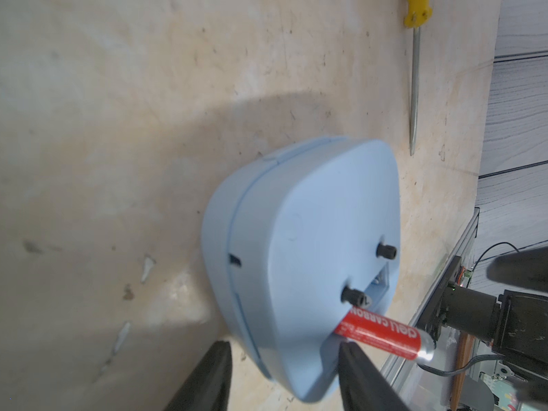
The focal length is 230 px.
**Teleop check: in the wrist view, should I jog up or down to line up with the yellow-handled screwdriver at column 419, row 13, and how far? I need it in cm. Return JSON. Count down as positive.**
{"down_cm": -13.4}

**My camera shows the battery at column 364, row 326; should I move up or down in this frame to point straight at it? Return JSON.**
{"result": "up"}

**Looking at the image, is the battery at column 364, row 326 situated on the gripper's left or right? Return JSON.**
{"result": "right"}

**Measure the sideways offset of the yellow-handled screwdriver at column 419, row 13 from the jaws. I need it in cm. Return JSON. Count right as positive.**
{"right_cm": 9.8}

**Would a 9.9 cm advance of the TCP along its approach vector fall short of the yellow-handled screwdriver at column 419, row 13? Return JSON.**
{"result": true}

